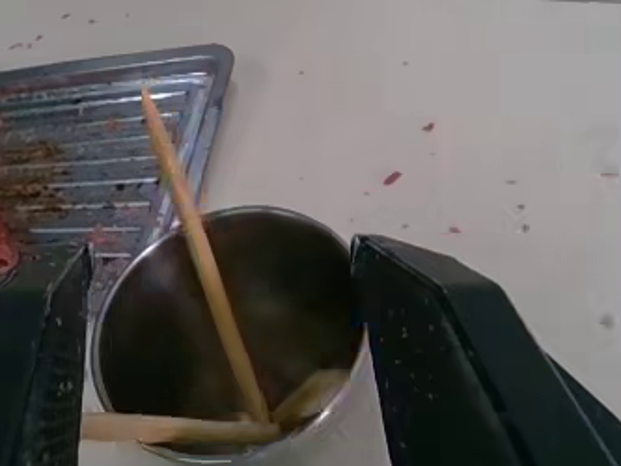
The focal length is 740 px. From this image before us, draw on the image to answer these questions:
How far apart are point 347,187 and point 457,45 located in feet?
0.283

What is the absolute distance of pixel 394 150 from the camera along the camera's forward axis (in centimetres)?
29.1

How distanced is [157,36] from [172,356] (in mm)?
250

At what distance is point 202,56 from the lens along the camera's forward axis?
33.9 centimetres

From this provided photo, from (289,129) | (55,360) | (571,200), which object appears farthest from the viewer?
(289,129)

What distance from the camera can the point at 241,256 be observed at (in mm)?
179

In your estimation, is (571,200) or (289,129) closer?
(571,200)

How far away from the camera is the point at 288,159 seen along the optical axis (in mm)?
299

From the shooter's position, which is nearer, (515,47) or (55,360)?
(55,360)

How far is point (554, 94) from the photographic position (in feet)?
0.953

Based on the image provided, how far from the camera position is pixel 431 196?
0.893 feet

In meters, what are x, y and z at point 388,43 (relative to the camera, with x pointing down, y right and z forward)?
(-0.084, 0.033, 0.332)

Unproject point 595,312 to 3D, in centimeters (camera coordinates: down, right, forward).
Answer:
(2.3, 8.2, 23.0)

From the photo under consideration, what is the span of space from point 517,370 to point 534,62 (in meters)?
0.253

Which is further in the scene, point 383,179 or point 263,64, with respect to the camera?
point 263,64

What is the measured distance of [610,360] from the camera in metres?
0.220

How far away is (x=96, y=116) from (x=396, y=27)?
0.479 feet

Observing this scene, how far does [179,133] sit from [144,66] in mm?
56

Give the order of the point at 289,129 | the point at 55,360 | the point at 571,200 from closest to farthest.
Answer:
the point at 55,360 < the point at 571,200 < the point at 289,129

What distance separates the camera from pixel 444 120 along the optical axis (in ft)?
0.965

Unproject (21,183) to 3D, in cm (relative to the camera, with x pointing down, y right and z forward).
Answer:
(-2.3, -13.4, 32.6)

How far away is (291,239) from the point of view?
0.569 feet

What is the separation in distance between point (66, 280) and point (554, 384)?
0.053 m
